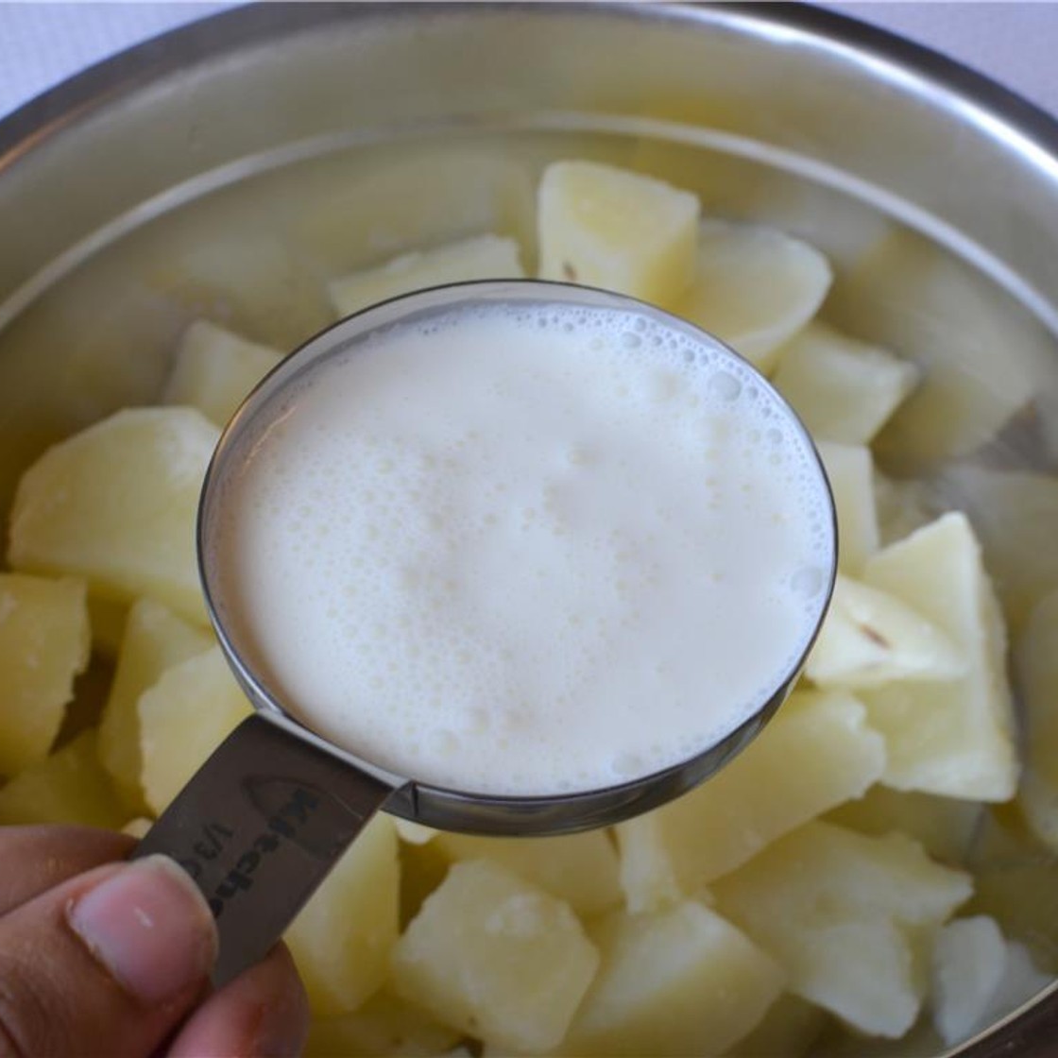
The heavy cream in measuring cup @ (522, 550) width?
About 2.9in
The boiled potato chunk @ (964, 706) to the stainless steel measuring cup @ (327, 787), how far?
About 4.3in
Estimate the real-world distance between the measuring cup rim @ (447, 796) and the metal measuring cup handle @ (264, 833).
About 0.9in
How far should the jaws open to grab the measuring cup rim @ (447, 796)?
About 2.7in
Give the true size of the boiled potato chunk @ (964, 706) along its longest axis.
About 1.5in
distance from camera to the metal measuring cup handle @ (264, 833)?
About 8.6in
